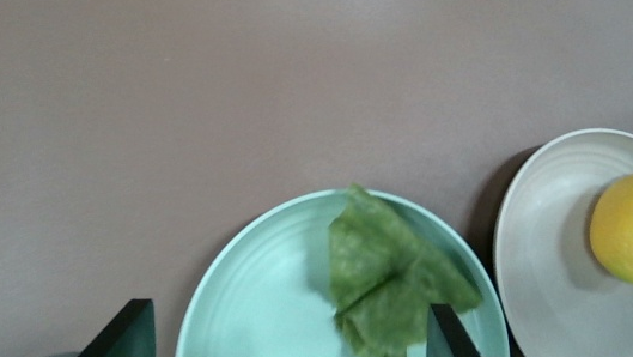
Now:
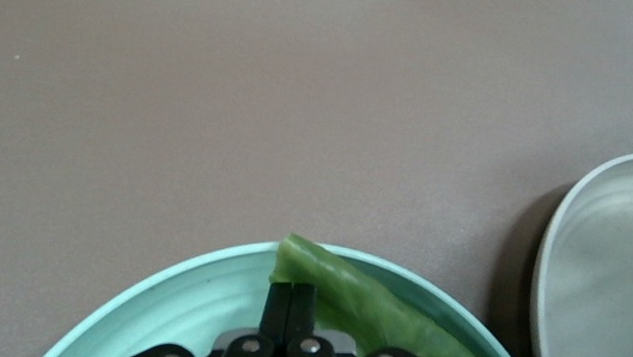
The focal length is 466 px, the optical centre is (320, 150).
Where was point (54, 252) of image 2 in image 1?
[208, 189]
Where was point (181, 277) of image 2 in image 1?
[291, 208]
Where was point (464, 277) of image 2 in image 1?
[455, 208]
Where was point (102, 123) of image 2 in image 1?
[226, 106]
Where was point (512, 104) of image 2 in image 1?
[503, 87]
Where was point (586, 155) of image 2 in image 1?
[553, 125]
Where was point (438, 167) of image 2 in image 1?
[445, 134]
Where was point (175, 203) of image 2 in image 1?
[276, 159]
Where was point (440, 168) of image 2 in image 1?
[446, 135]
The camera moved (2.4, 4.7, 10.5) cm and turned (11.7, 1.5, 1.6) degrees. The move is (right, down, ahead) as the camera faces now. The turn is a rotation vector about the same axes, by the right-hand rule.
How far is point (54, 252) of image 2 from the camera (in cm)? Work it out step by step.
In image 1: (208, 189)
Lens distortion: small
With the camera's turn undone = (208, 189) rotated by (-11.7, -1.5, -1.6) degrees = (193, 292)
Shift in x = 193 − 54 = 139 px
Pixels from centre = 193 − 320 = -127 px
Depth = (focal length × move right − pixels from centre × move ahead) / shift = (466 × 2.4 − (-127) × 10.5) / 139 = (1118.4 − (-1333.5)) / 139 = 2451.9 / 139 = 17.6 cm
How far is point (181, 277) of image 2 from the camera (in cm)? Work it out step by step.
In image 1: (291, 208)
Lens distortion: small
With the camera's turn undone = (291, 208) rotated by (-11.7, -1.5, -1.6) degrees = (280, 310)
Shift in x = 280 − 181 = 99 px
Pixels from centre = 280 − 320 = -40 px
Depth = (focal length × move right − pixels from centre × move ahead) / shift = (466 × 2.4 − (-40) × 10.5) / 99 = (1118.4 − (-420)) / 99 = 1538.4 / 99 = 15.5 cm
